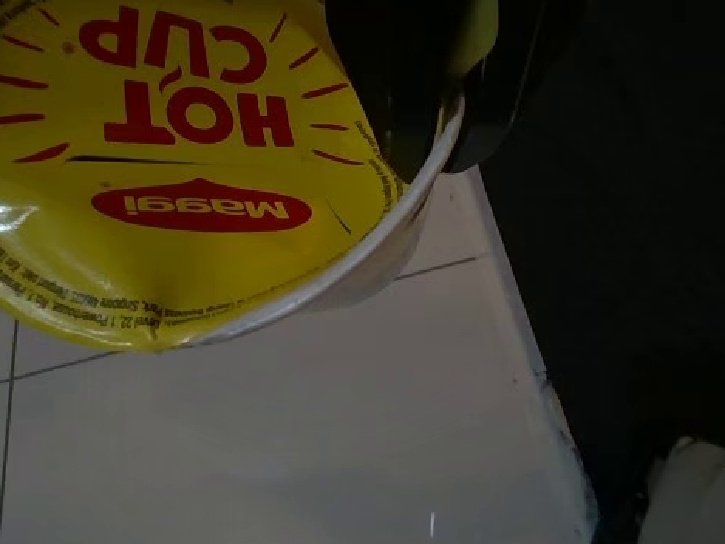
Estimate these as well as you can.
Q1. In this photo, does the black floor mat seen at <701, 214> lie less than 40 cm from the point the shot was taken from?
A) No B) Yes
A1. A

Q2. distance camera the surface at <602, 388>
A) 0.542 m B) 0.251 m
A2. A

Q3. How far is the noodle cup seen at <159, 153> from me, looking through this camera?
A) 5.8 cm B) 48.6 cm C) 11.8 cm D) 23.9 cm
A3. C

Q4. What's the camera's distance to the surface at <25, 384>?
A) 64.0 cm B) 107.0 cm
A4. A

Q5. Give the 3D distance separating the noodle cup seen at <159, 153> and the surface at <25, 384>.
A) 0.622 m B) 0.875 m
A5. A

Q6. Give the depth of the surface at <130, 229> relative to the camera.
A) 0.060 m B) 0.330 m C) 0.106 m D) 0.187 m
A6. C

